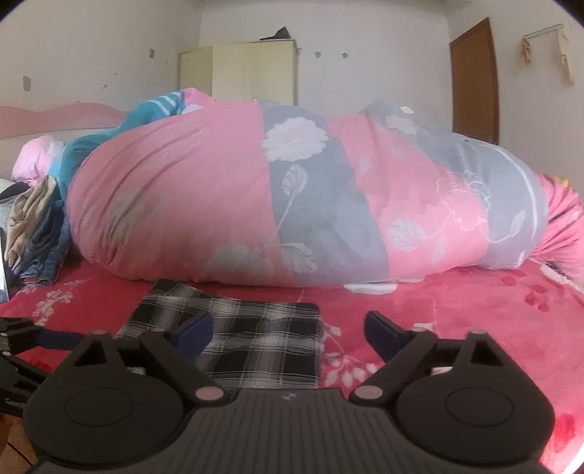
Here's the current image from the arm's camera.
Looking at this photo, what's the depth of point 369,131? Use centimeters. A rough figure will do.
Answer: 50
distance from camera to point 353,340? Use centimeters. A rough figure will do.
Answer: 30
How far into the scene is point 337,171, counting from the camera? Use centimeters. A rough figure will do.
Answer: 39
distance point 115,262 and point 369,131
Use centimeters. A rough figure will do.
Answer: 56
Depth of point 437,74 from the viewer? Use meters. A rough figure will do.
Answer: 1.90
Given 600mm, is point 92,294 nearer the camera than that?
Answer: Yes.
